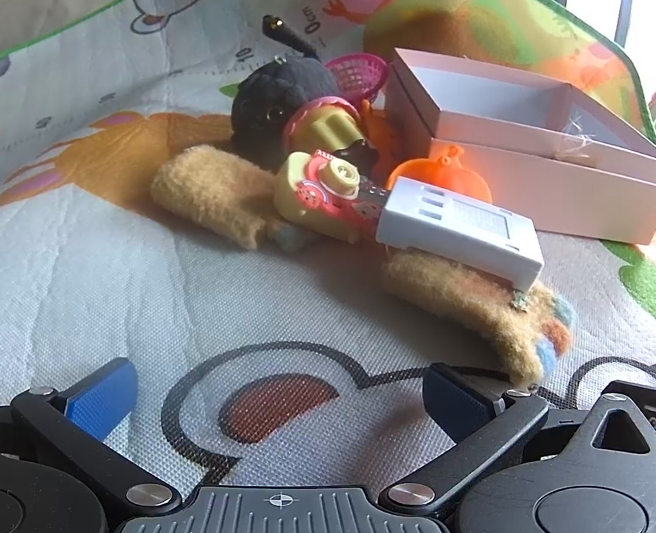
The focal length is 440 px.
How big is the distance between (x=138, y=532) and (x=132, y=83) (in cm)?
61.3

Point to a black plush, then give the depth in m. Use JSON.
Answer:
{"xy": [278, 104], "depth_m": 0.262}

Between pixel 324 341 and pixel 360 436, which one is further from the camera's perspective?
pixel 324 341

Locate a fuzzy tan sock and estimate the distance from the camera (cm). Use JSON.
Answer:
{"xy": [475, 312], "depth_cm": 16.8}

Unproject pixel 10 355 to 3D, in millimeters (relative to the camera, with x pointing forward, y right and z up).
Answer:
(135, -119, -35)

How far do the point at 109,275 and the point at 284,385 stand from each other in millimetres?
95

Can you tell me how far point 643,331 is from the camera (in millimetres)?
199

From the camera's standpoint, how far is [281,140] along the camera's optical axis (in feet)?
0.878

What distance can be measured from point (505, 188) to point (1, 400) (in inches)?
10.75

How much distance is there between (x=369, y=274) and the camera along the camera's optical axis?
0.694ft

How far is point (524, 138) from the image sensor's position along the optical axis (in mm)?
233

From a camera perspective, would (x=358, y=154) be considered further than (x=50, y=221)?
Yes

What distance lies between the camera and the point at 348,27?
1.650 ft

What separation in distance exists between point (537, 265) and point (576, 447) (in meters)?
0.120

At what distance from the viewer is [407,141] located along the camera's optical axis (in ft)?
0.956

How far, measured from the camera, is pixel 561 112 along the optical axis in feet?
1.304

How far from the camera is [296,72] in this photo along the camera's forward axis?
0.272 m

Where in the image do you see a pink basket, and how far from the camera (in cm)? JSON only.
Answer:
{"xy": [359, 74], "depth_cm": 40.1}

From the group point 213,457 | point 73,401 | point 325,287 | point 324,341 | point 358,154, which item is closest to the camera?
point 73,401

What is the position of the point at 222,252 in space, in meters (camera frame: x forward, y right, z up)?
(0.211, -0.051, 0.007)

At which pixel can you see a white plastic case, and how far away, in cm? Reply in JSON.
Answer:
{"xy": [463, 235], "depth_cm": 18.2}
